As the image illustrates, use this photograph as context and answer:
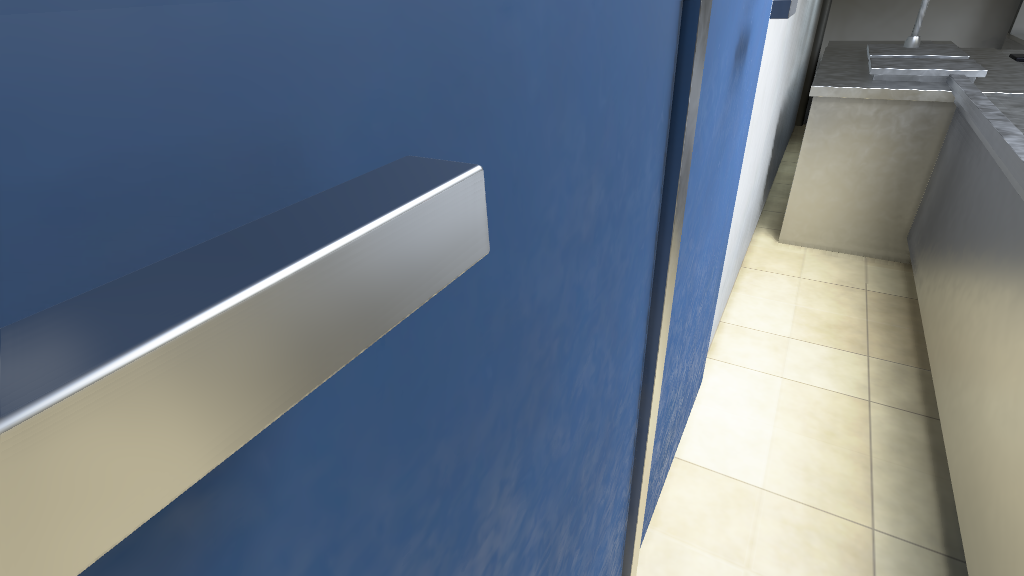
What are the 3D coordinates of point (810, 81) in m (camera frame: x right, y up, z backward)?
(2.689, 1.860, -4.589)

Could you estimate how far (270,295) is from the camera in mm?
97

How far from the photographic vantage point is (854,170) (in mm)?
2721

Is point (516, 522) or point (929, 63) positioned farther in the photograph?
point (929, 63)

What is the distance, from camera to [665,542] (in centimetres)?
149.3

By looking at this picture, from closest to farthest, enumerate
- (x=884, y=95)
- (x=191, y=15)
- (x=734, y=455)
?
(x=191, y=15) < (x=734, y=455) < (x=884, y=95)

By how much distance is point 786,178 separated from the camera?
4033mm

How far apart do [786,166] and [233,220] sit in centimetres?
486.2

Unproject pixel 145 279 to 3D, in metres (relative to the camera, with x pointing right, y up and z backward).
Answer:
(-0.070, 0.002, -0.098)

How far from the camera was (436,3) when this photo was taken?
0.741ft

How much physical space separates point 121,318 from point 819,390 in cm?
232.9

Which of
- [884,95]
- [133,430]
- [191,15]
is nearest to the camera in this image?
[133,430]

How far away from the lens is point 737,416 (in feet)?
6.239

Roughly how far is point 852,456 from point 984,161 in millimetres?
1168

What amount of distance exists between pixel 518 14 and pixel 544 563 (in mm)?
545

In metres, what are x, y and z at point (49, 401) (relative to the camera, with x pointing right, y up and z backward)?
(-0.064, -0.016, -0.070)

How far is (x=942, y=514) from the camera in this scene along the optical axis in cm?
152.5

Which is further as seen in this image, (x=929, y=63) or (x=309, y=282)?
(x=929, y=63)

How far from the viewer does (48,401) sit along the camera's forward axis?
7.0 centimetres

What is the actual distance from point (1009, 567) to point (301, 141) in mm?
1563

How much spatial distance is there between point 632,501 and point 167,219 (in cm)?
101.4

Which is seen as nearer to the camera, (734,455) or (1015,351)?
(1015,351)

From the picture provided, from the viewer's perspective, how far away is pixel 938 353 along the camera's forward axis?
5.942 ft
